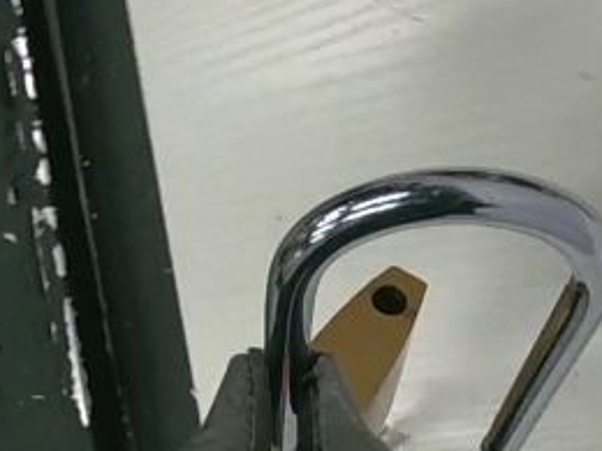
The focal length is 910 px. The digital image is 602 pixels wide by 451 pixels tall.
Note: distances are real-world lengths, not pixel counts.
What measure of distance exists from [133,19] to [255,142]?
2.64 inches

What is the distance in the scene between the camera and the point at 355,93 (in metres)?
0.290

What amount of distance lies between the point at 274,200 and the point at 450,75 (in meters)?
0.070

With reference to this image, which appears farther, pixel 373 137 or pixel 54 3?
pixel 54 3

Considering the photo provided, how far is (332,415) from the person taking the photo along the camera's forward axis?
11.2cm

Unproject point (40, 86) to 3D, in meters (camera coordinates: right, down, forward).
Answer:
(-0.098, -0.052, 0.343)

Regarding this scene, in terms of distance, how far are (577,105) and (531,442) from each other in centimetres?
10.0

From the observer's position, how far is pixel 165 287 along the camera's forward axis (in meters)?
0.337

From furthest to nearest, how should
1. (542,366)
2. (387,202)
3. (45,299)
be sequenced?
1. (45,299)
2. (542,366)
3. (387,202)

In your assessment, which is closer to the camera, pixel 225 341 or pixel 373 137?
pixel 373 137

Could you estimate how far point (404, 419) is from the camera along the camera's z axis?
282 mm

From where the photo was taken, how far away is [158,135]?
0.321 metres

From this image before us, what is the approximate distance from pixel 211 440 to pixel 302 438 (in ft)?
0.037

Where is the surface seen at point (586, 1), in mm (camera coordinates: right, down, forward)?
(82, -64, 261)

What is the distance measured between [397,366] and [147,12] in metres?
0.189

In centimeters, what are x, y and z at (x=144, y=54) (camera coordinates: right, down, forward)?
(-5.5, -6.0, 32.3)

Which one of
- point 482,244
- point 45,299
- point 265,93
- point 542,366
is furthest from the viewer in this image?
point 45,299

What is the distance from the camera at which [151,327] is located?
34.0 cm

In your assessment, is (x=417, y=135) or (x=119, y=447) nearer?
(x=417, y=135)

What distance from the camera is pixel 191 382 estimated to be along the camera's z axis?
1.095 ft

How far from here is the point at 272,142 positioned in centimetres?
30.2

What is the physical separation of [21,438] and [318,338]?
0.205 metres

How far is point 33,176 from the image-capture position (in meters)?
0.342
